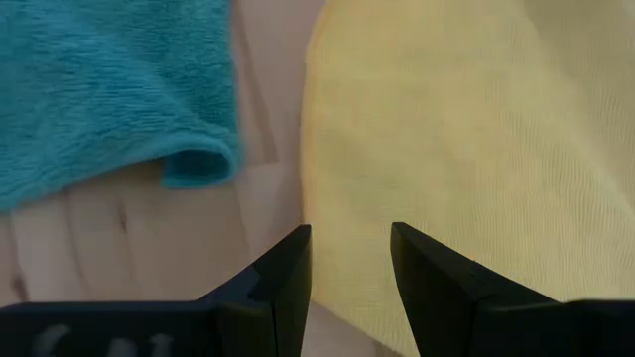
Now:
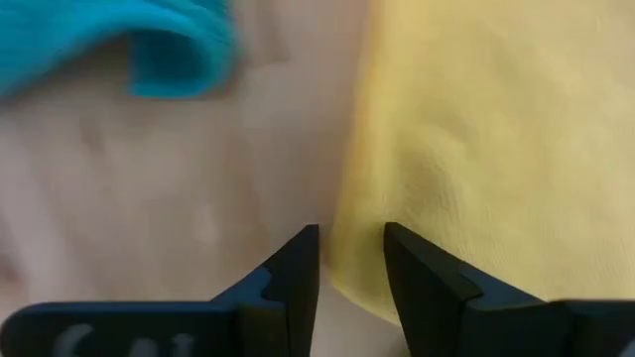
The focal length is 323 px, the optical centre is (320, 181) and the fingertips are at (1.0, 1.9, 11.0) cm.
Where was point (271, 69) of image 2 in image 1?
[265, 166]
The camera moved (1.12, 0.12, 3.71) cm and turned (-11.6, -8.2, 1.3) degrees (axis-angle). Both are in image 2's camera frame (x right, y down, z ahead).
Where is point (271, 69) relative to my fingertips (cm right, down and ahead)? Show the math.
Same point in image 1: (265, 166)
Lens distortion: small
Without the rotation = (265, 166) rotated by (11.6, 8.2, -1.3) degrees = (310, 100)
Parallax in x = 310 - 271 = 39 px
Pixels from centre = 310 - 320 = -10 px
Depth = (focal length * move right - pixels from centre * move ahead) / parallax = (323 * 1.12 - (-10) * 3.71) / 39 = (361.76 - (-37.1)) / 39 = 398.86 / 39 = 10.2 cm
Right of the camera = (x - centre x) * depth / focal length = (271 - 320) * 10.2 / 323 = -1.5 cm
Down from the camera = (y - centre y) * depth / focal length = (69 - 181) * 10.2 / 323 = -3.5 cm
From the fingertips = (right, down, depth) - fingertips = (-1.5, -3.5, 10.2) - (1.0, 1.9, 11.0) = (-2.5, -5.4, -0.8) cm
If I closed now, would that point be between the fingertips? no
